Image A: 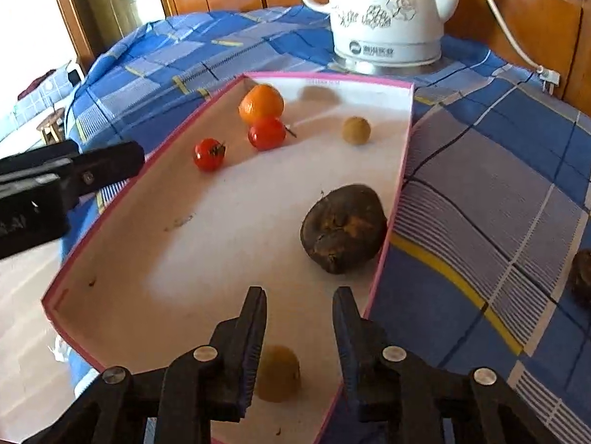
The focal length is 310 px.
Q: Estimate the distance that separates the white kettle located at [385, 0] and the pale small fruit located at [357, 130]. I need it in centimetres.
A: About 18 cm, straight-line.
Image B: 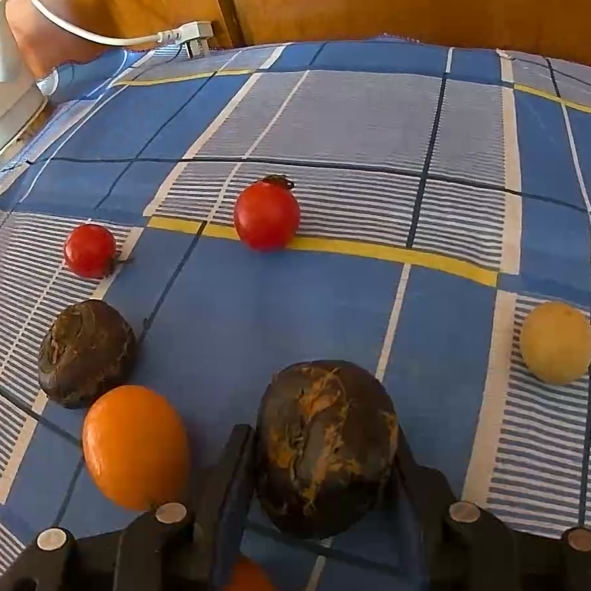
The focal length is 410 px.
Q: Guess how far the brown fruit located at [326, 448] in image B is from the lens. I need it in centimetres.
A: Roughly 9 cm.
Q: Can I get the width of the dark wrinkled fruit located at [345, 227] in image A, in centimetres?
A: Around 5 cm, I'd say.
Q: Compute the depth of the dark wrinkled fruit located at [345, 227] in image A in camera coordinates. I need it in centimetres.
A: Its depth is about 16 cm.
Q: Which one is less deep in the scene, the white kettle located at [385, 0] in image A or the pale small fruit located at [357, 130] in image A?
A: The pale small fruit is nearer the lens.
